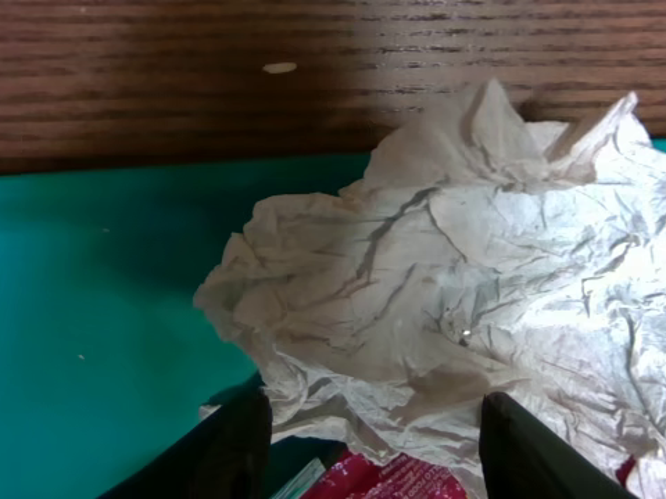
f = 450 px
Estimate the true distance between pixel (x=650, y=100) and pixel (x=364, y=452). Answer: 109 mm
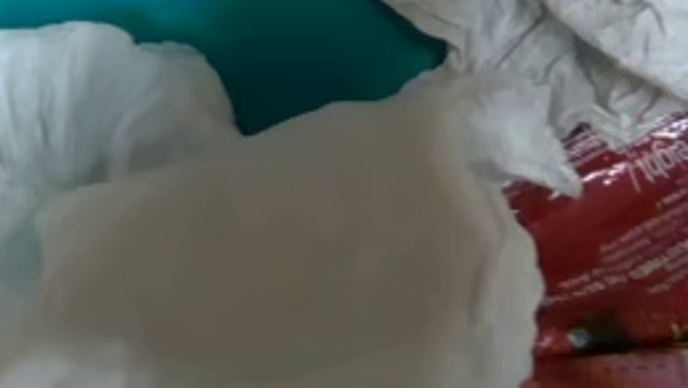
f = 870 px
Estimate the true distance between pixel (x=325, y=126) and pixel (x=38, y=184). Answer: 48 mm
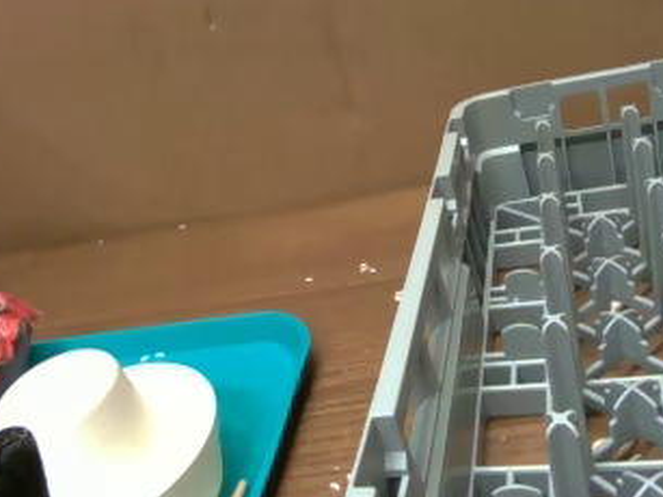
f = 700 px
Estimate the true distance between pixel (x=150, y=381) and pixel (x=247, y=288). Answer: 199 mm
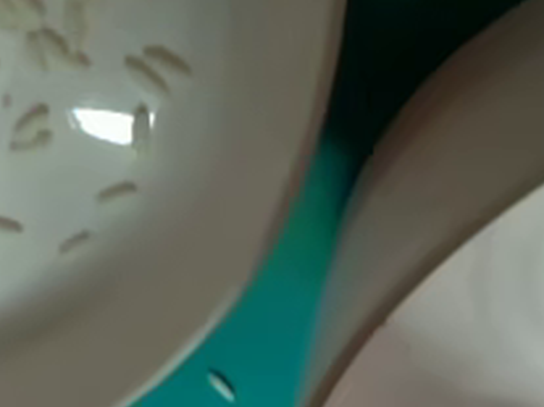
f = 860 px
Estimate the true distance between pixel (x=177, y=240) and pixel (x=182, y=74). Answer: 23 mm
